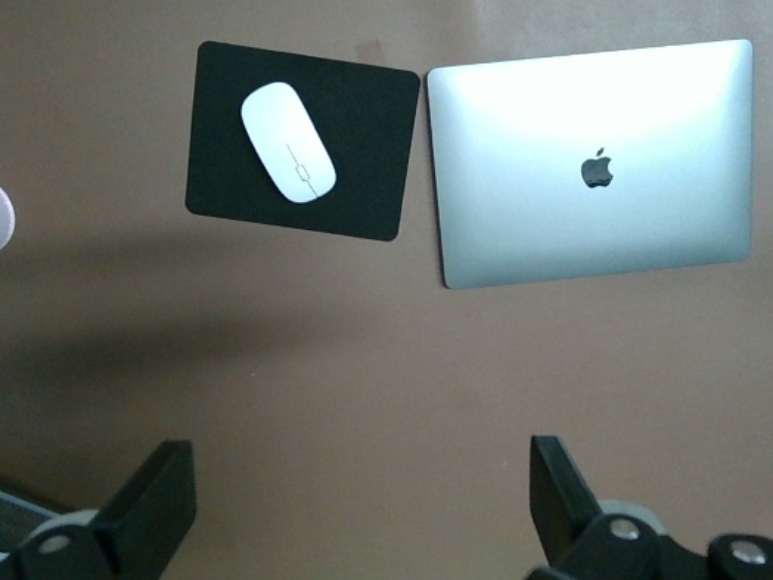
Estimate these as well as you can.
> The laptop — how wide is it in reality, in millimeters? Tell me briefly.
209 mm wide.
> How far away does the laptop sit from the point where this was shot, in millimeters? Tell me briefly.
539 mm or so.
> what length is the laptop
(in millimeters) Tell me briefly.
Roughly 302 mm at its longest.
